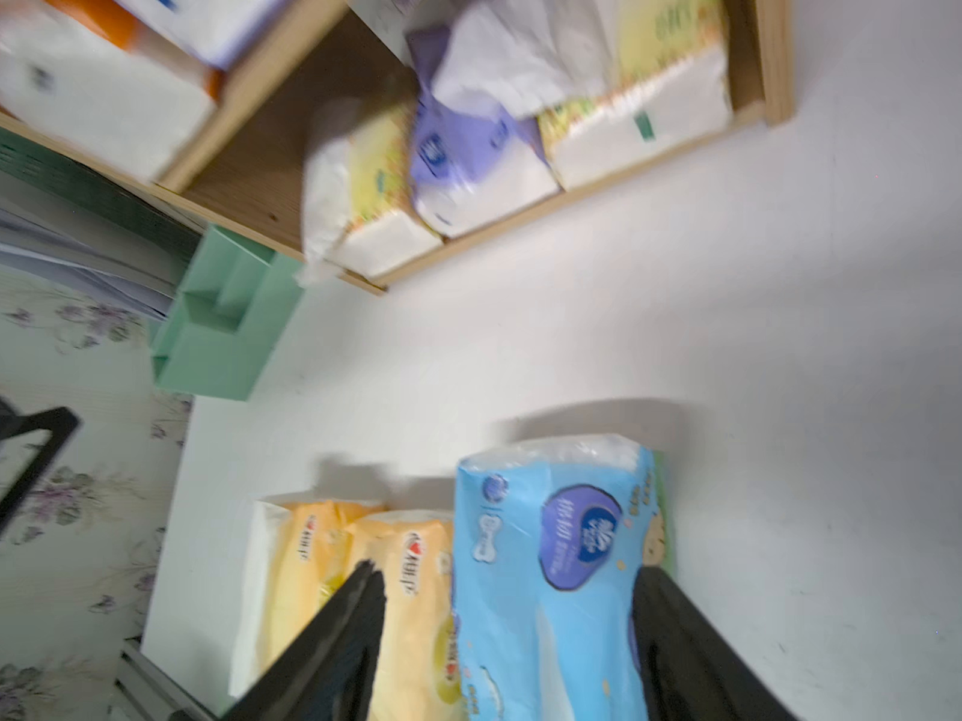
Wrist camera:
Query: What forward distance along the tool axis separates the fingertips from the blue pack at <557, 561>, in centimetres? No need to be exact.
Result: 6
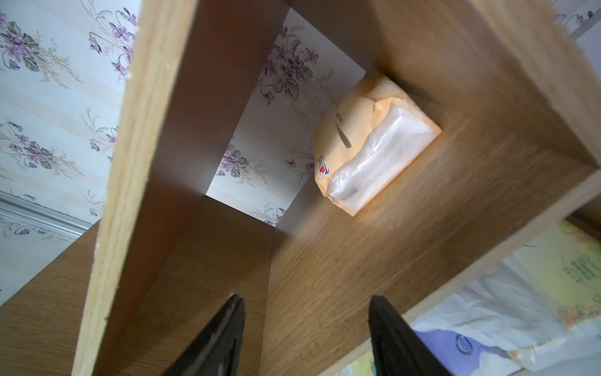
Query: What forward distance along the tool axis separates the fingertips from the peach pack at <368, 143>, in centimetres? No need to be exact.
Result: 10
